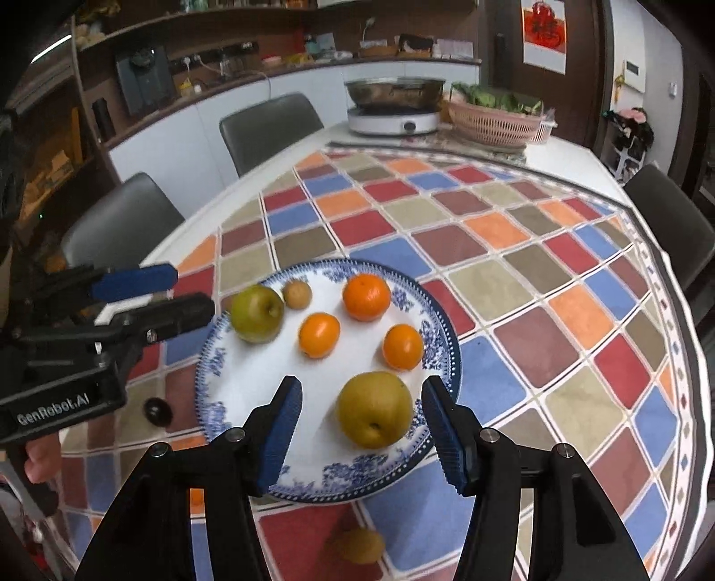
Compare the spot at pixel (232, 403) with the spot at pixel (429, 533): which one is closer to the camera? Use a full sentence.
In the comparison between the spot at pixel (232, 403) and the spot at pixel (429, 533), the closer to the camera is the spot at pixel (429, 533).

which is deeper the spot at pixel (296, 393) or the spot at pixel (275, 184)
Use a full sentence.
Of the spot at pixel (296, 393) and the spot at pixel (275, 184), the camera is farther from the spot at pixel (275, 184).

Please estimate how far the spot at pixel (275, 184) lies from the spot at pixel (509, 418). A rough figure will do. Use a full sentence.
Measured point to point, the spot at pixel (275, 184) and the spot at pixel (509, 418) are 0.50m apart.

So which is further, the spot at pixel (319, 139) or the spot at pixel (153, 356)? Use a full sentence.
When the spot at pixel (319, 139) and the spot at pixel (153, 356) are compared by camera distance, the farther is the spot at pixel (319, 139).

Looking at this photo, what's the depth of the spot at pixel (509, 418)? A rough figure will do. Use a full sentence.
The z-distance from the camera to the spot at pixel (509, 418) is 0.17m.

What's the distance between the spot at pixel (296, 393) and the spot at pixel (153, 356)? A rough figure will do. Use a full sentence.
The distance from the spot at pixel (296, 393) to the spot at pixel (153, 356) is 0.24m.

